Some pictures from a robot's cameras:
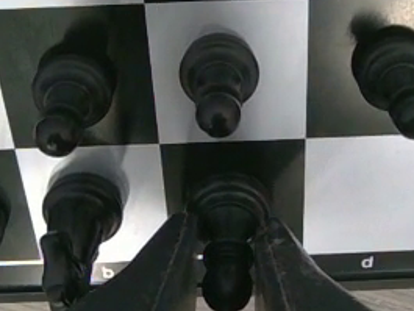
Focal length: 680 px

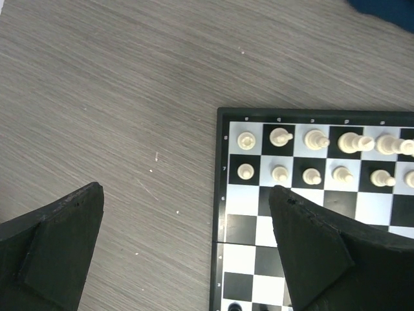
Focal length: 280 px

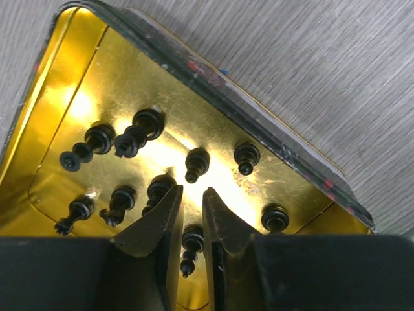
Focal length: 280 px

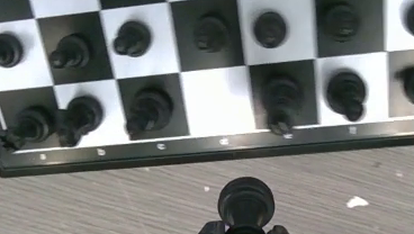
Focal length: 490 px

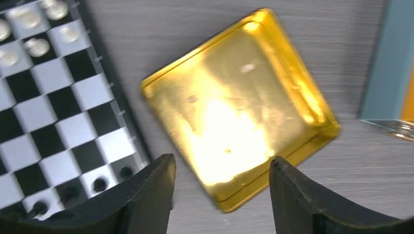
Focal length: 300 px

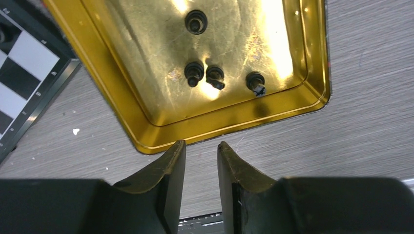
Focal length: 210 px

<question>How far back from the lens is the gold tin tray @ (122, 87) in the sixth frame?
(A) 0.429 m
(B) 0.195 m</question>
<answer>(B) 0.195 m</answer>
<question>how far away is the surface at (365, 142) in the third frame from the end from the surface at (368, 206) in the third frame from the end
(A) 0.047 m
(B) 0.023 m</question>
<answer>(A) 0.047 m</answer>
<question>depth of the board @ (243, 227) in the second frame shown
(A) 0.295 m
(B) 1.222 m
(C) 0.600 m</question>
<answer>(A) 0.295 m</answer>
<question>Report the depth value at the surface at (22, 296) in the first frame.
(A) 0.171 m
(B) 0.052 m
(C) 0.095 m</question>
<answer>(A) 0.171 m</answer>
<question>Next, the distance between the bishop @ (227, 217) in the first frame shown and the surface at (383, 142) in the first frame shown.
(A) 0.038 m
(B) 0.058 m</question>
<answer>(A) 0.038 m</answer>
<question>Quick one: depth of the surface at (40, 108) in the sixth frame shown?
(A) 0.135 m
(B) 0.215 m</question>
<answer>(B) 0.215 m</answer>
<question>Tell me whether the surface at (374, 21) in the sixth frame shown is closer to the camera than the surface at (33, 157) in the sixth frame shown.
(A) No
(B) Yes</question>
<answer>(B) Yes</answer>
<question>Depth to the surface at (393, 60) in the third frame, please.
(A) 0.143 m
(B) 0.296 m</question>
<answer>(A) 0.143 m</answer>
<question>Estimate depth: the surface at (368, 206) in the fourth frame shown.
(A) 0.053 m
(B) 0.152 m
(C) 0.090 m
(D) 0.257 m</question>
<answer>(D) 0.257 m</answer>
